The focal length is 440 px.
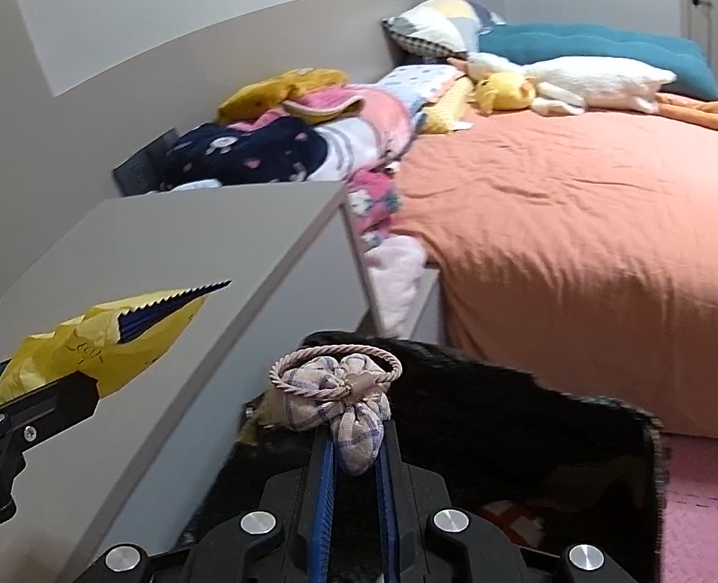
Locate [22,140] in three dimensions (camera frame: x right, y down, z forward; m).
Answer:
(-0.528, -0.253, 0.514)

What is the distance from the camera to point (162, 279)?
0.403 metres

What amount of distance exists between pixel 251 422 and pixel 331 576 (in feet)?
0.737

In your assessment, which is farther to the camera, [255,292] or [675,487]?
[675,487]

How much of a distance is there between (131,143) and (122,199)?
0.466 ft

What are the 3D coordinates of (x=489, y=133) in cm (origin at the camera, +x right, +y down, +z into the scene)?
(37.7, -46.6, 118.7)

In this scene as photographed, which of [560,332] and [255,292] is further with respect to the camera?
[560,332]

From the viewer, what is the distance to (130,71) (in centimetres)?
67.7

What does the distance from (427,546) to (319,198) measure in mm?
412

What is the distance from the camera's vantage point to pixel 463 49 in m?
1.569

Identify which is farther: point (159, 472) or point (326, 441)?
point (159, 472)

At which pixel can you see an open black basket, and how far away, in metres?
(570,400), 0.286 metres

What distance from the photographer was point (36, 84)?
511 millimetres

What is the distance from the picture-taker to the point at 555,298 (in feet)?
2.478

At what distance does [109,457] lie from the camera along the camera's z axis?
0.812ft

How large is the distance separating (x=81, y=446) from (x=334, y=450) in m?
0.257

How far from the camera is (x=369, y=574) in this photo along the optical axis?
40.0cm

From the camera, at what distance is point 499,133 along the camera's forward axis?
1.180 metres

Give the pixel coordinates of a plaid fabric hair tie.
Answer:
(349, 400)
